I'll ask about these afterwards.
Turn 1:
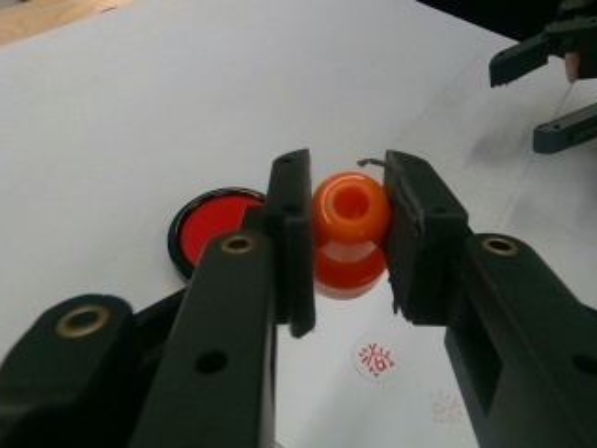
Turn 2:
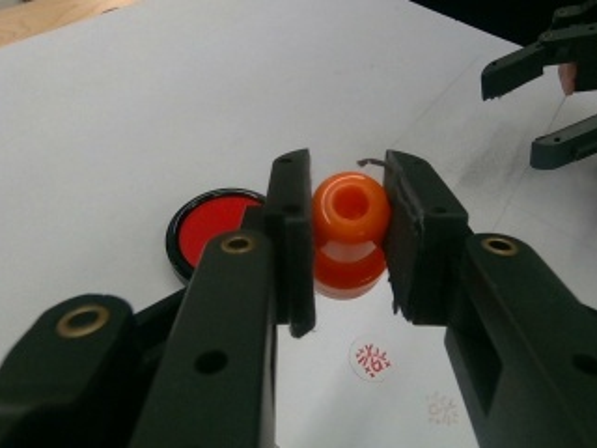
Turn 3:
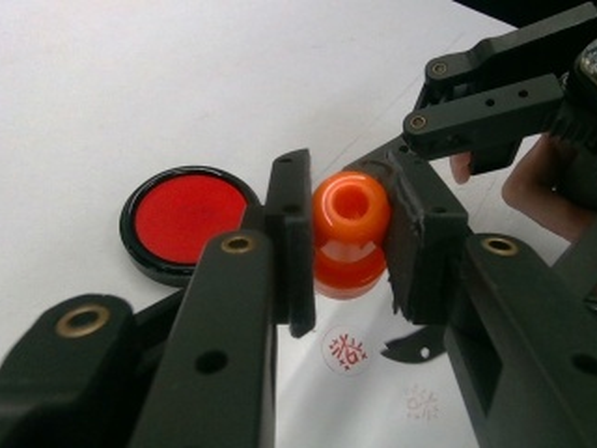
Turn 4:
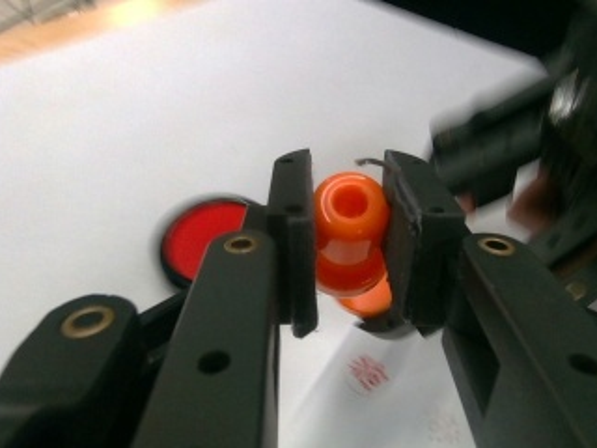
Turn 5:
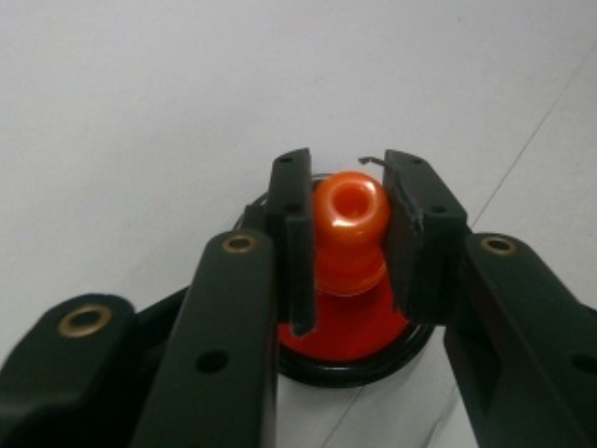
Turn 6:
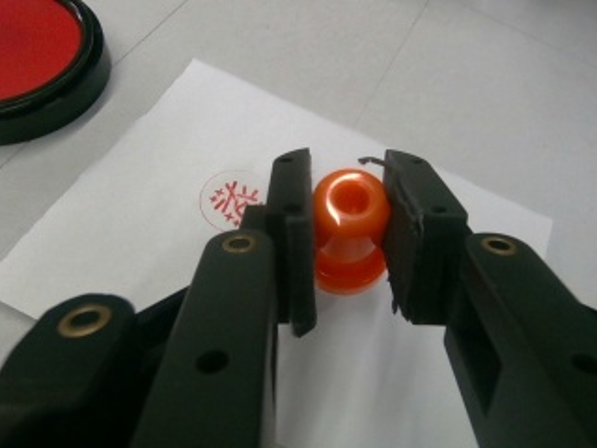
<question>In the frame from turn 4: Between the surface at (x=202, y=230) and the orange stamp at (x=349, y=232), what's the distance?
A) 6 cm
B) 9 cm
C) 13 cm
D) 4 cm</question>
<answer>C</answer>
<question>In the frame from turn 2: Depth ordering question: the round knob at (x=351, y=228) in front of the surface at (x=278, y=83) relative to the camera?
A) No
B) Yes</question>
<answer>B</answer>
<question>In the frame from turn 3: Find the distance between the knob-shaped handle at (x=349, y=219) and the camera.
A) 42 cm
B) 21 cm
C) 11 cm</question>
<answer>C</answer>
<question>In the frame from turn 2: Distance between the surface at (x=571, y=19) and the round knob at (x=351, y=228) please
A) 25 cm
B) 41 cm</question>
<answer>A</answer>
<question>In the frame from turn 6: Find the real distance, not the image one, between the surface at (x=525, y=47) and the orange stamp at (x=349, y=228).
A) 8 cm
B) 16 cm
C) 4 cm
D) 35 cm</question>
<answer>B</answer>
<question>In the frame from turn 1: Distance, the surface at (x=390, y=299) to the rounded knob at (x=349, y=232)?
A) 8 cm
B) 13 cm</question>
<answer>B</answer>
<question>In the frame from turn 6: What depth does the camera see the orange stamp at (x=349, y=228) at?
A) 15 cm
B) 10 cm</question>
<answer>B</answer>
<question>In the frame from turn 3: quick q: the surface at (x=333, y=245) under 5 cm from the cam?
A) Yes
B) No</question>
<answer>B</answer>
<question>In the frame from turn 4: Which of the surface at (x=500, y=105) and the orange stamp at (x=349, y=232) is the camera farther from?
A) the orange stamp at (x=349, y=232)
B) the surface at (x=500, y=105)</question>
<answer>B</answer>
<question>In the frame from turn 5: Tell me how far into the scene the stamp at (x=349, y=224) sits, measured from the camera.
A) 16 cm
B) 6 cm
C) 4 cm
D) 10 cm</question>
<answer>D</answer>
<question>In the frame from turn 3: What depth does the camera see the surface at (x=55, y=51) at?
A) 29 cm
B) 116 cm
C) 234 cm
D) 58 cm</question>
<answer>A</answer>
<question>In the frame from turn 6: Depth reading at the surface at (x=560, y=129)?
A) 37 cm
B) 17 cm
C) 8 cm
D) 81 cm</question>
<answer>B</answer>
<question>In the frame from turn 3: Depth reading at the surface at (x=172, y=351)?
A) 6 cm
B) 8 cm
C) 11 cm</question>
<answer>A</answer>
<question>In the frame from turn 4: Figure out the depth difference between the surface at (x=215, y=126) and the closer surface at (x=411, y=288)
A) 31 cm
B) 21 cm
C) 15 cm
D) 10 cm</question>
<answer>B</answer>
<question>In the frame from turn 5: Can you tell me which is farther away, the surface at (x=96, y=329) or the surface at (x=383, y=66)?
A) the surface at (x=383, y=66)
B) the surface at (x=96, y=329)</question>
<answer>A</answer>
